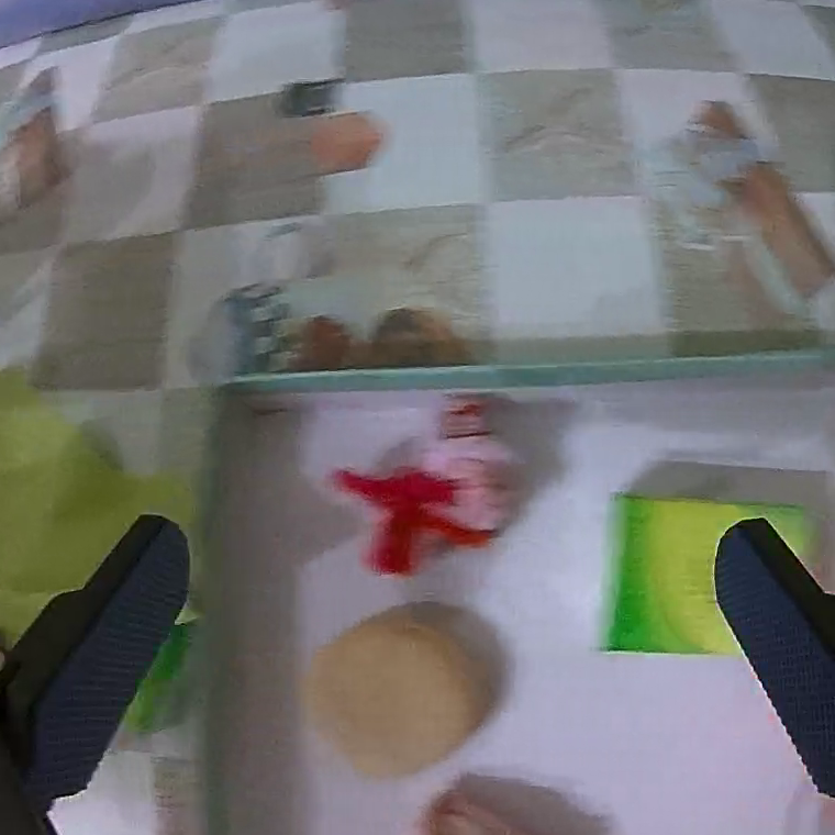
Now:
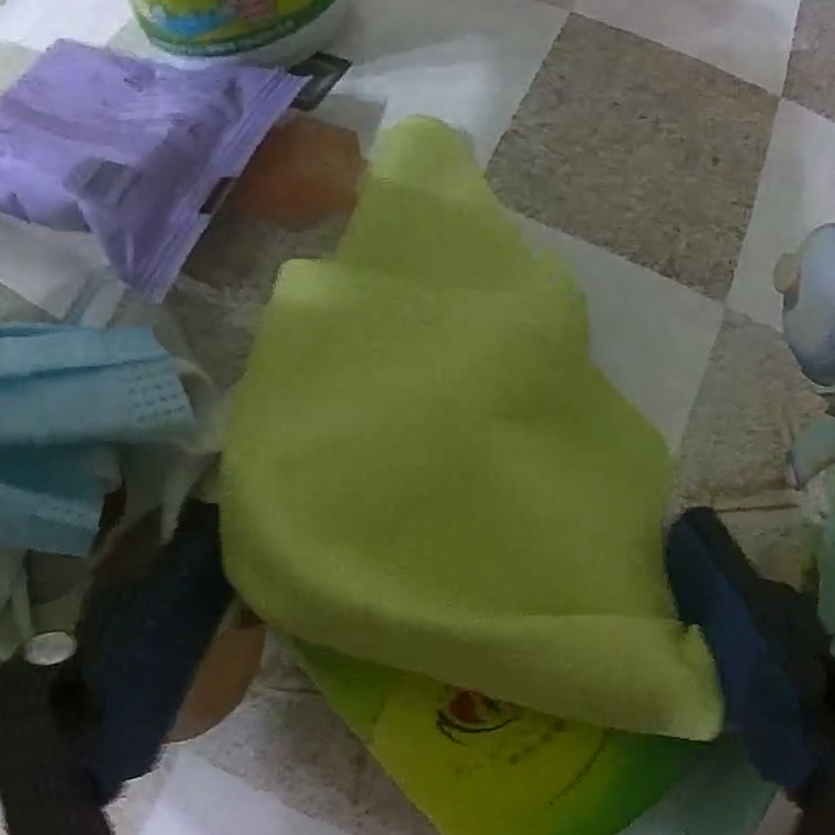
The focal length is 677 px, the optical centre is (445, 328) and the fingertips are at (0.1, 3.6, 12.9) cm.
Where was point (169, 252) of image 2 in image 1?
out of view
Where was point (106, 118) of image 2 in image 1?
out of view
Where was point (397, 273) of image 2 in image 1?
[5, 453]
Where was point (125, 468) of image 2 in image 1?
out of view
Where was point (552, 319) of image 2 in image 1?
[76, 447]
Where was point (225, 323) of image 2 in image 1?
out of view
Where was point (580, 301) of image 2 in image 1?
[90, 429]
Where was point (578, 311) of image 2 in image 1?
[88, 436]
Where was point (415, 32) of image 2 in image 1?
out of view
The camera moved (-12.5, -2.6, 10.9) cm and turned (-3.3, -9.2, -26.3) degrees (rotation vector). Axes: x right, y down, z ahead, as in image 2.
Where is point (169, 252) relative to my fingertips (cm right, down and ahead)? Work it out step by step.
In image 1: out of view, so can't triangulate
Depth by eye ≈ 12.8 cm
Right of the camera ≈ -5.6 cm
Down from the camera ≈ -1.6 cm
Offset = (right, down, depth) - fingertips = (-5.6, -1.6, 12.8) - (0.1, 3.6, 12.9) = (-5.7, -5.2, -0.1) cm
Between the fingers? no
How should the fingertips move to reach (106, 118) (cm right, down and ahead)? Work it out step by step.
In image 1: out of view, so can't triangulate
Depth by eye ≈ 14.2 cm
Right of the camera ≈ -8.1 cm
Down from the camera ≈ -5.1 cm
Offset = (right, down, depth) - fingertips = (-8.1, -5.1, 14.2) - (0.1, 3.6, 12.9) = (-8.2, -8.7, 1.3) cm
Between the fingers? no
